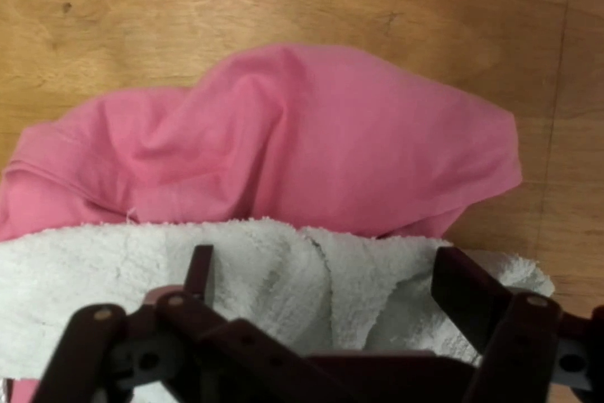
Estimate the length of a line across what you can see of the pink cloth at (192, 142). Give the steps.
Real size ≈ 20.6 cm
Edges: (17, 145), (516, 138)
Size in pixels = √((516 − 17)² + (145 − 138)²) = 499 px
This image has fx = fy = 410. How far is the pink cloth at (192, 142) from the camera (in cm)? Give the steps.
Depth = focal length × real size / size in pixels = 410 × 20.6 / 499 = 16.9 cm
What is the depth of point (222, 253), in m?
0.15
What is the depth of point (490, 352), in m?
0.09
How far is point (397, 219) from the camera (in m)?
0.17
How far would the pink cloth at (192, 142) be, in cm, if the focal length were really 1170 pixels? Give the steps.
Depth = focal length × real size / size in pixels = 1170 × 20.6 / 499 = 48.3 cm
